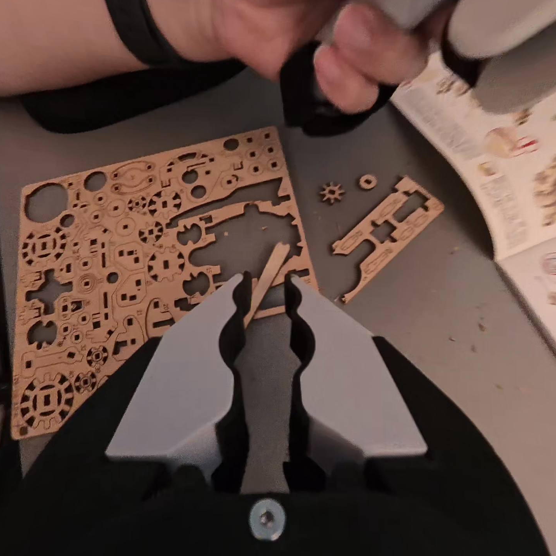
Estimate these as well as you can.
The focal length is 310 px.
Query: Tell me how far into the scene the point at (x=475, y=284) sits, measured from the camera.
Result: around 17.6 centimetres
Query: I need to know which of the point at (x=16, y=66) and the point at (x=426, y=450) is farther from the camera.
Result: the point at (x=16, y=66)
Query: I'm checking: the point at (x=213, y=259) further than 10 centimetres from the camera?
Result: yes
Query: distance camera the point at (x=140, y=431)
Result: around 6.5 centimetres
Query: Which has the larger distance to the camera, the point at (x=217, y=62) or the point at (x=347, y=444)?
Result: the point at (x=217, y=62)
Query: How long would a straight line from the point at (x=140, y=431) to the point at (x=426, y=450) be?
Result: around 6.0 centimetres
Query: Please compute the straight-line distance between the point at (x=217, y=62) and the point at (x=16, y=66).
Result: around 12.4 centimetres
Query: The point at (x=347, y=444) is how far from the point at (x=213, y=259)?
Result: around 14.9 centimetres
